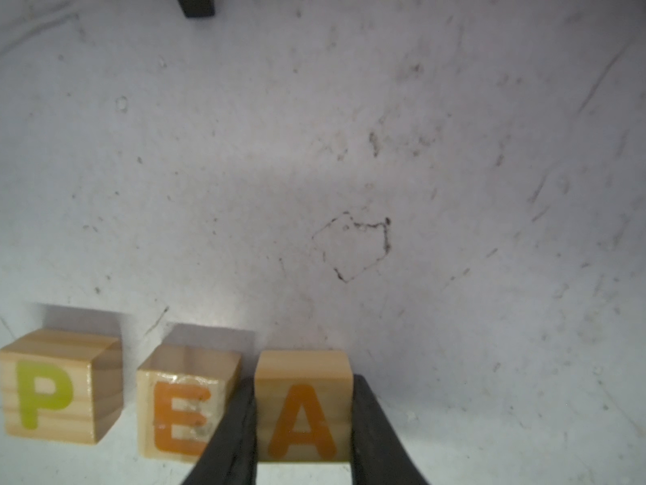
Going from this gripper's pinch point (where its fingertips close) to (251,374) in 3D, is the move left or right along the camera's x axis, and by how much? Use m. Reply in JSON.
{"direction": "left", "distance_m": 0.019}

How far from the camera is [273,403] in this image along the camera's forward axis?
0.083m

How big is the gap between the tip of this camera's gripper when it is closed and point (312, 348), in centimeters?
1.4

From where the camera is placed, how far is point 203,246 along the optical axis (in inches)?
3.48

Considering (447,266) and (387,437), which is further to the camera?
(447,266)

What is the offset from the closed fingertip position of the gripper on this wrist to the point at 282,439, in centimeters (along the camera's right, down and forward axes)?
(-0.5, 0.8, -1.1)

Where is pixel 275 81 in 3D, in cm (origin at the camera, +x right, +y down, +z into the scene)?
(-1.5, -4.6, 8.1)

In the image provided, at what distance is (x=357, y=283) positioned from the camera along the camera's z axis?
0.307 ft

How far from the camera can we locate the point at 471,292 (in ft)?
0.316

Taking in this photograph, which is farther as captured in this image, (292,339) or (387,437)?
(292,339)

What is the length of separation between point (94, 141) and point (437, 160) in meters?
0.109

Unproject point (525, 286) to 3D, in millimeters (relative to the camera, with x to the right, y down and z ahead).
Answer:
(67, 14, 97)

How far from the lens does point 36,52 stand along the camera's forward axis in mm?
75

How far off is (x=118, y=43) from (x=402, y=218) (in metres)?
0.101

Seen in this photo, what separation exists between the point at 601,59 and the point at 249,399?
0.458ft

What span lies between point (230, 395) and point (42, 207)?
86 millimetres

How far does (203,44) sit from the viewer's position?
7.8 cm

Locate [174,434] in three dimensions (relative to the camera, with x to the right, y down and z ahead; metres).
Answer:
(-0.048, 0.057, 0.084)

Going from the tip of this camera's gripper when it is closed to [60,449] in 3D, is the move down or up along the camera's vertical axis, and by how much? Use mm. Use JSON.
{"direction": "down", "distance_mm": 27}

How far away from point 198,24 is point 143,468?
0.149m

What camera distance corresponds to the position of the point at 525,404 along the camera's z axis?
10.5cm

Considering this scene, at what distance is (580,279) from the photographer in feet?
0.320

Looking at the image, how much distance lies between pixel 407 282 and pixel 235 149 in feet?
0.228

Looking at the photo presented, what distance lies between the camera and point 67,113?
0.079m
